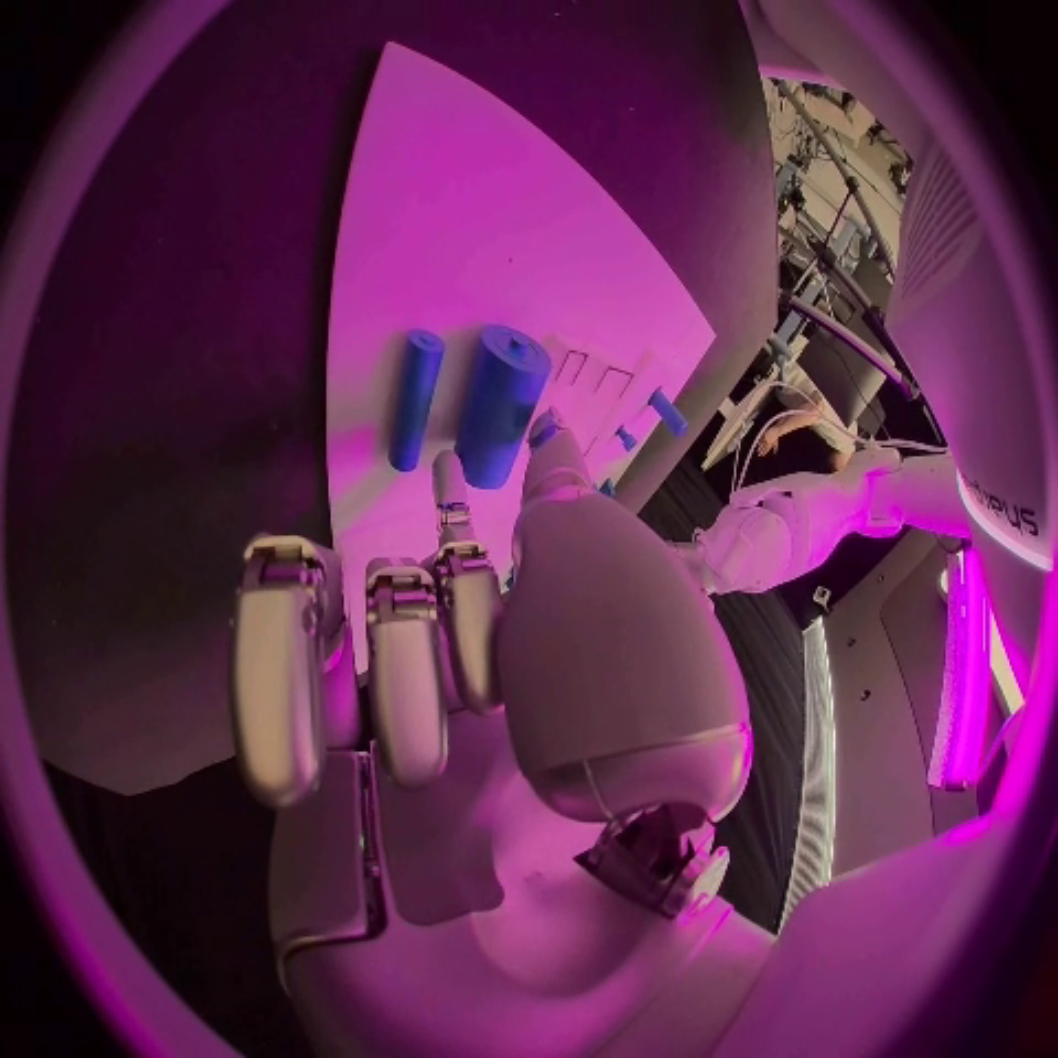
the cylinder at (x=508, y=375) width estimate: 3 cm.
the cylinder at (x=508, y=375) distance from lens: 11 cm.
